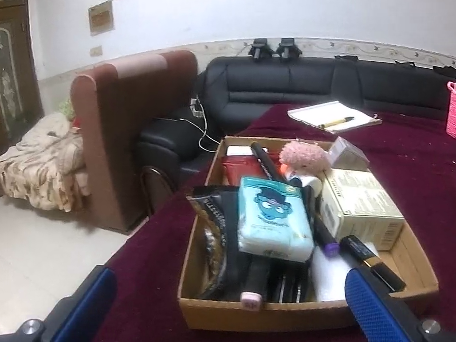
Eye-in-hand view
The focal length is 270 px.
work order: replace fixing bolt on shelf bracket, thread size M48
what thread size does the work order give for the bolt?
the work order gives a thread size of M48.
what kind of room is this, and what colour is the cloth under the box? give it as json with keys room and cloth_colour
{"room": "living room", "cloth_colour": "maroon"}
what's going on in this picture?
a cardboard box full of small household items sits on a cloth-covered surface in a living room, with dark sofas behind it and the gripper's blue fingers at the bottom edges.
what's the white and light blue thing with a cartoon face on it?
it looks like a small pack of tissues.
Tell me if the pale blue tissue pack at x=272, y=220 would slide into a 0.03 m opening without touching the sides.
nope
